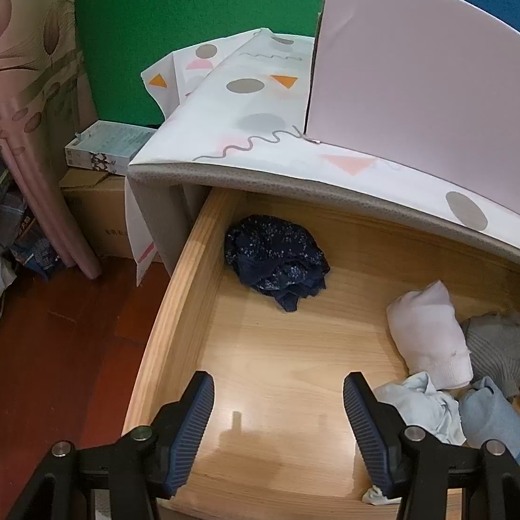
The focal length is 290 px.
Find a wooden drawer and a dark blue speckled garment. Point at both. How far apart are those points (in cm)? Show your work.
Wooden drawer: at (278, 463), depth: about 20.1 cm
Dark blue speckled garment: at (275, 257), depth: about 25.1 cm
Gap in the image plane: about 16.5 cm
Depth gap = 25.1 - 20.1 = 5.0 cm
Distance = sqrt(gap in the image plane^2 + depth gap^2) = sqrt(16.5^2 + 5.0^2) = 17.2 cm
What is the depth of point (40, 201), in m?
0.348
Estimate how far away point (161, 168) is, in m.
0.145
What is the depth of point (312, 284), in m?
0.260
